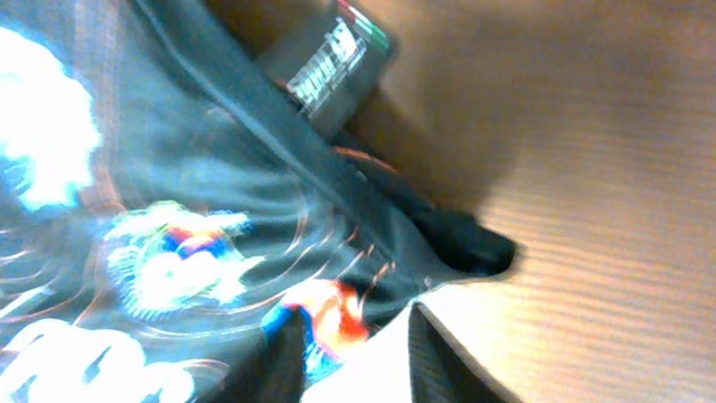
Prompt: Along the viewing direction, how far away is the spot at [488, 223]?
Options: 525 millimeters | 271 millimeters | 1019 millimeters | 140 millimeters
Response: 140 millimeters

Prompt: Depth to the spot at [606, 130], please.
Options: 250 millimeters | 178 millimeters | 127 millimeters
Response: 127 millimeters

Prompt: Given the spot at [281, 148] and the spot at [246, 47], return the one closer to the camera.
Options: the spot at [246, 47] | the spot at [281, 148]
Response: the spot at [281, 148]

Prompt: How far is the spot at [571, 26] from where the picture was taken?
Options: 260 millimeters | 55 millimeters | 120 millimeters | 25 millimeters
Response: 120 millimeters

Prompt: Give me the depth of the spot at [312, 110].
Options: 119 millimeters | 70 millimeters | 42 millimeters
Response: 119 millimeters

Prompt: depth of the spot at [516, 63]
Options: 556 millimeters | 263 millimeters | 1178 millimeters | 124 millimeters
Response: 124 millimeters

